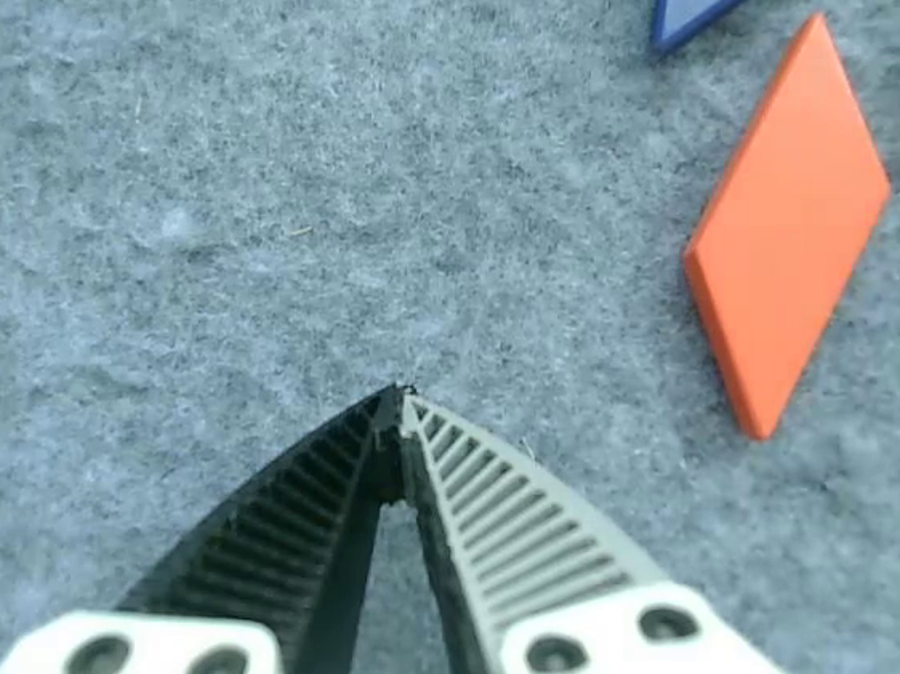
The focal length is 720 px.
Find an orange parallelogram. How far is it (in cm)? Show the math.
Location: (791, 213)
Opposite edges: (716, 191), (855, 260)
Span in pixels = √((855 − 716)² + (260 − 191)²) = 155 px
True span ≈ 2.6 cm
Depth = focal length × true span ÷ span in pixels = 720 × 2.6 ÷ 155 = 12.1 cm
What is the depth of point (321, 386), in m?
0.14
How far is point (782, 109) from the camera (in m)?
0.13
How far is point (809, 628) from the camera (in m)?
0.13
